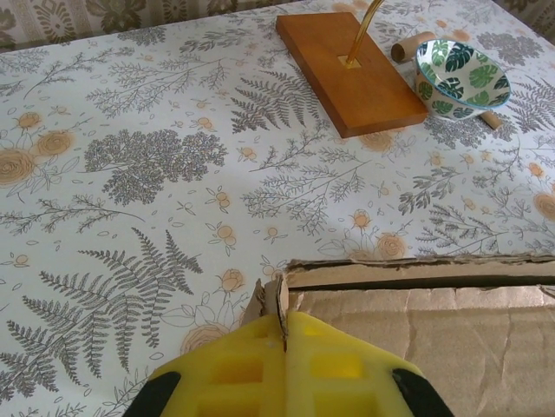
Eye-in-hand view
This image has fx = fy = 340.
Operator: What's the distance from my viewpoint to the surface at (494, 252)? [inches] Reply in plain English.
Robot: Maybe 13.4 inches.
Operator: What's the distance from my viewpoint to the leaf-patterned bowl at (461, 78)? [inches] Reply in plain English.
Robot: Maybe 17.7 inches.
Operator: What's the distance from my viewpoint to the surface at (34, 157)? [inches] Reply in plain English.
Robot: Maybe 11.9 inches.
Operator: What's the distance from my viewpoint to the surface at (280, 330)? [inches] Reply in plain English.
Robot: Maybe 3.2 inches.
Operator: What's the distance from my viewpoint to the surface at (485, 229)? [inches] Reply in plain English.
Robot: Maybe 13.9 inches.
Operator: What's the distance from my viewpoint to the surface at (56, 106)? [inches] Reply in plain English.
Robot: Maybe 13.2 inches.
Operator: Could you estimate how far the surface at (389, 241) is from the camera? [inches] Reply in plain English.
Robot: Its depth is about 12.8 inches.
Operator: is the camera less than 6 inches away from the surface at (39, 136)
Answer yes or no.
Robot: no
